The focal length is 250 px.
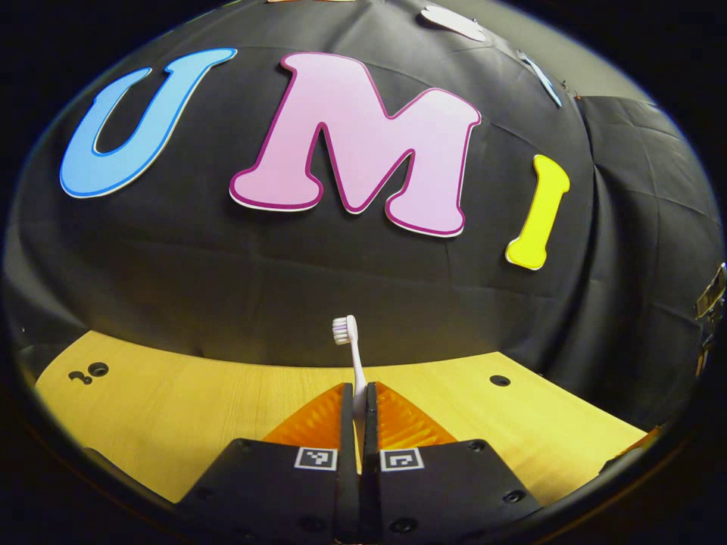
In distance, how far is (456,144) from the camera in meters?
0.327

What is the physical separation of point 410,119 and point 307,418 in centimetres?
40.5

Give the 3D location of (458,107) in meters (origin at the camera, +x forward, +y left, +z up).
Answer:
(0.303, -0.163, 0.326)

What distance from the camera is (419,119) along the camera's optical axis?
296mm

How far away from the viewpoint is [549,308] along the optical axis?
580 mm

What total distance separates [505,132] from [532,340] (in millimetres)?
677

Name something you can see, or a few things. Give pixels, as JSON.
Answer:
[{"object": "white toothbrush", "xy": [354, 355]}]

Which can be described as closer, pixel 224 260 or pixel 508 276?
pixel 224 260

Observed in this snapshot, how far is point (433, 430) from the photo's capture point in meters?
0.080

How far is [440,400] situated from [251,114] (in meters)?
0.597

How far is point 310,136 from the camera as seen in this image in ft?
0.878

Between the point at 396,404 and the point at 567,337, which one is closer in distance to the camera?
the point at 396,404

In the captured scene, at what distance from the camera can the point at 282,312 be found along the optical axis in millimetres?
355

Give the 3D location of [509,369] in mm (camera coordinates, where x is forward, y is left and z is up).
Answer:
(498, -378, -280)

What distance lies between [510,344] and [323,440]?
686mm

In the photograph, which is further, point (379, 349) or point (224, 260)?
point (379, 349)

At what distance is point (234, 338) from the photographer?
13.74 inches

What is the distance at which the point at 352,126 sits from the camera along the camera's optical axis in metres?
0.277
